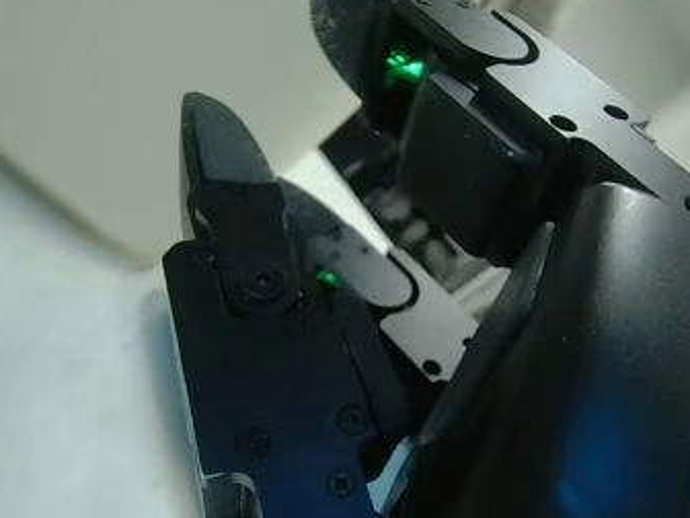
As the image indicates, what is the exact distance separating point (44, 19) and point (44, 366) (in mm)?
106

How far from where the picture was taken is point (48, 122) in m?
0.22

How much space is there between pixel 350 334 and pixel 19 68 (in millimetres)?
176

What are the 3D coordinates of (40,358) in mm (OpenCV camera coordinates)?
(-92, 31, 192)

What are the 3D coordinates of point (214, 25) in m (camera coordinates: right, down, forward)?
(-0.041, -0.074, 0.211)

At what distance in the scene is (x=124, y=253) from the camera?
25.4cm

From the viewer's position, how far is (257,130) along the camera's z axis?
23.1 cm

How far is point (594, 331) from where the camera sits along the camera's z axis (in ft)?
0.19

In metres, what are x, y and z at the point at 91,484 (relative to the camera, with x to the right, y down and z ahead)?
(-0.072, 0.064, 0.176)

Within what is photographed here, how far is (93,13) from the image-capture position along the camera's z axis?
205 millimetres

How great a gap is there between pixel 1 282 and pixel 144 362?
0.05 metres

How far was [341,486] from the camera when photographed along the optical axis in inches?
2.79

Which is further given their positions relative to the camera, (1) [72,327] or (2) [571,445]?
(1) [72,327]

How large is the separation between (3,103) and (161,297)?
0.289ft

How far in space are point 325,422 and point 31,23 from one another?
0.18m

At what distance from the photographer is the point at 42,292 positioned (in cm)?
21.1

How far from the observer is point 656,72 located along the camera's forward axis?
3.89 meters

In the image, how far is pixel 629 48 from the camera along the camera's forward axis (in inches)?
156.69

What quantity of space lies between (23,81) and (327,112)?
0.10m
